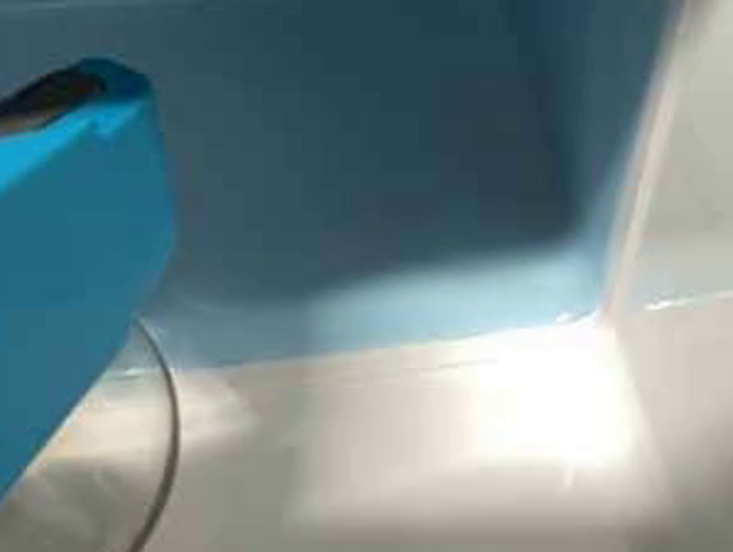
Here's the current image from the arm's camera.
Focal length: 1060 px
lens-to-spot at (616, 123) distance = 8.4 inches
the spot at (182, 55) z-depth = 11.5 inches
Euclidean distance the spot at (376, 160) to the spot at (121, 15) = 3.4 inches
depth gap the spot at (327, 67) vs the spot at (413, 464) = 2.6 inches
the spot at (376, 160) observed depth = 10.5 inches
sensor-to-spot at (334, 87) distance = 11.1 inches
